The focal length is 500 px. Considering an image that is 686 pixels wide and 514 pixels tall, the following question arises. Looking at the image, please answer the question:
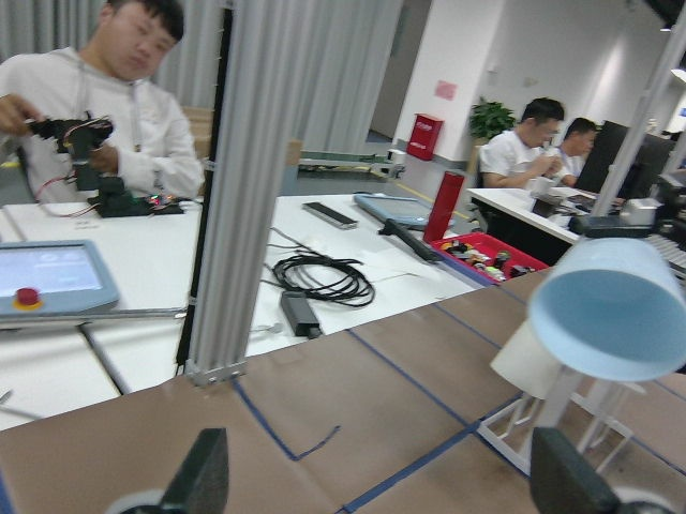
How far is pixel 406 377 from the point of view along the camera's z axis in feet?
2.370

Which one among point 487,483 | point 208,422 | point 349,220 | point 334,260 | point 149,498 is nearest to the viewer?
point 149,498

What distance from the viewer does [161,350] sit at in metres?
0.738

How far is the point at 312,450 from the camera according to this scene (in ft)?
1.807

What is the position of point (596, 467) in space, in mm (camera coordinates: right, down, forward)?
(333, 277, 659)

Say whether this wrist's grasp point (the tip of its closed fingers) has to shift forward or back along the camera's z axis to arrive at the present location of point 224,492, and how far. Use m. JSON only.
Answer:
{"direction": "back", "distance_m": 0.018}

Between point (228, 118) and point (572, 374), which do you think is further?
point (572, 374)

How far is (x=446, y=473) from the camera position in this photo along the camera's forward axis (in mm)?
576

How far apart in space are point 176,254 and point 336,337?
0.435m

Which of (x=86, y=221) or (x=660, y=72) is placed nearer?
(x=86, y=221)

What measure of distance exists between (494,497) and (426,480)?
8.2cm

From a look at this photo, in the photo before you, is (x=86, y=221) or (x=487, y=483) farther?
(x=86, y=221)

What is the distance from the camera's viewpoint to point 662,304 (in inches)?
13.71

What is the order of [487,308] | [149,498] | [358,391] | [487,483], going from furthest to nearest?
1. [487,308]
2. [358,391]
3. [487,483]
4. [149,498]

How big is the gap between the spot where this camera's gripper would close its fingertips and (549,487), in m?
0.050

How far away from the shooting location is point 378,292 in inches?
43.46

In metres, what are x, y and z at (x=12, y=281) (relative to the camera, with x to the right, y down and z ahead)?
(-0.497, 0.033, 0.739)

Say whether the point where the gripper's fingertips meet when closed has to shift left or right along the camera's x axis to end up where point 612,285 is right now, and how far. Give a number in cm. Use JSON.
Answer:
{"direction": "right", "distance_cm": 18.6}

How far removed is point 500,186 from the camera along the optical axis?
2.626 m

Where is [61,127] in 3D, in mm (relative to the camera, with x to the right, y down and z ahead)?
(-611, -282, 1067)

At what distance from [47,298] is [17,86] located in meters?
0.799

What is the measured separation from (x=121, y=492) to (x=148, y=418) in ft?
0.298

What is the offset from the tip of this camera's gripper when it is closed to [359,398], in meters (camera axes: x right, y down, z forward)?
(0.006, 0.125, 0.489)

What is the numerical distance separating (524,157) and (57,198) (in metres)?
2.264

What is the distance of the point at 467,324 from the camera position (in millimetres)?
918

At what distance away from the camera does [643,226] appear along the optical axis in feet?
1.131

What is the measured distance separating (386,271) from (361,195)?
48.3 cm
